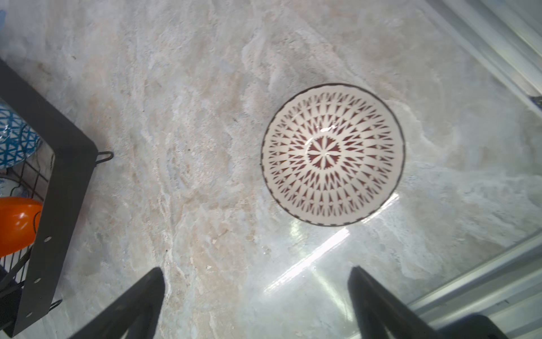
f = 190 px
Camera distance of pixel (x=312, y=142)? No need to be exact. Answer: Estimated at 21 cm.
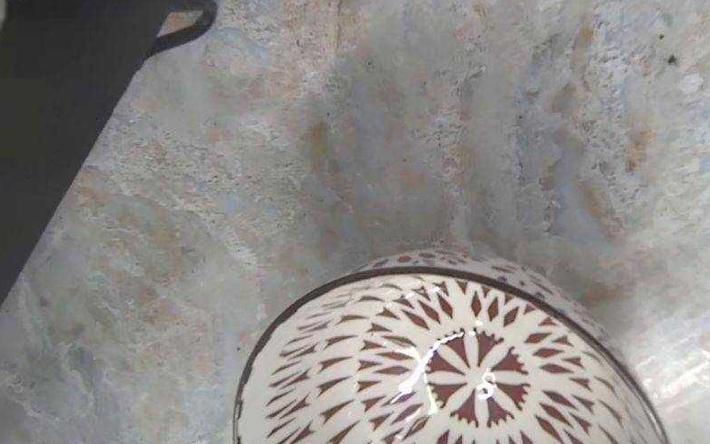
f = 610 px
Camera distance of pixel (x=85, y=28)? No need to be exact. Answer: Estimated at 16 cm.
